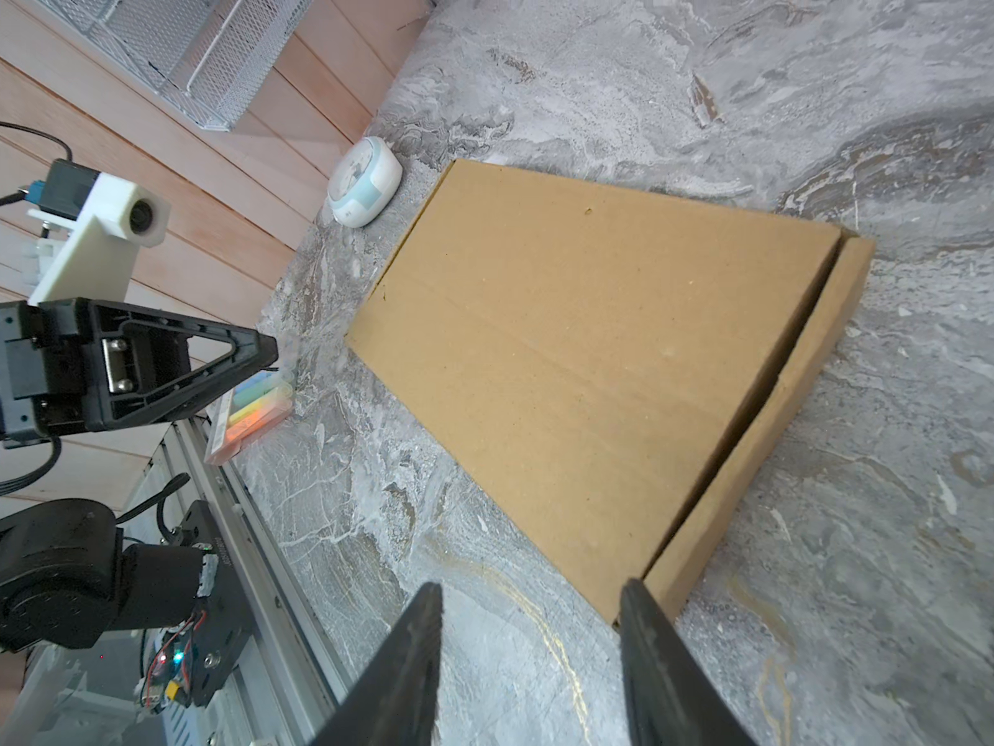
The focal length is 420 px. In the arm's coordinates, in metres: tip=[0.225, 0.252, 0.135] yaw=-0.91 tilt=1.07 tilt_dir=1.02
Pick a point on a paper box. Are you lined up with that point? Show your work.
Paper box: pixel (594, 361)
Where the gripper would land if it went straight down: (675, 602)
Gap right in the image ≈ -0.007 m
Gap up in the image ≈ 0.093 m
Image right, in the arm's axes = (cos(yaw), sin(yaw)) = (cos(-0.91), sin(-0.91)) = (0.614, -0.790)
Image up, in the arm's axes = (-sin(yaw), cos(yaw)) = (0.790, 0.614)
Move = gap right × image right + gap up × image up = -0.007 × (0.614, -0.790) + 0.093 × (0.790, 0.614) = (0.069, 0.063) m
Target = tip + move = (0.225, 0.252) + (0.069, 0.063) = (0.294, 0.315) m
Distance to move = √(0.069² + 0.063²) = 0.093 m
Lined up (within 0.02 m)? 0.093 ≥ 0.02, so no
